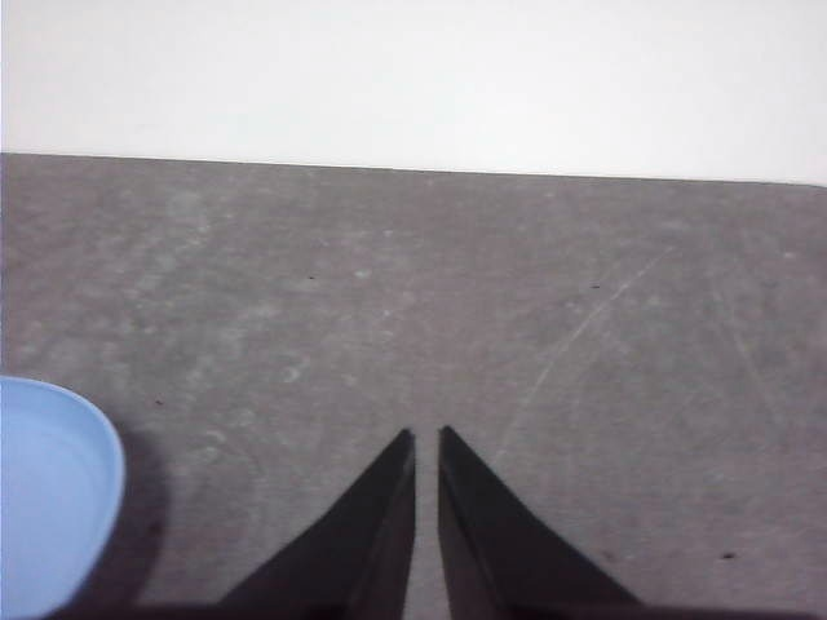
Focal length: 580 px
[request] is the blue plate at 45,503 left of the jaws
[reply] Yes
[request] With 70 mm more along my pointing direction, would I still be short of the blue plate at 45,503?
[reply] Yes
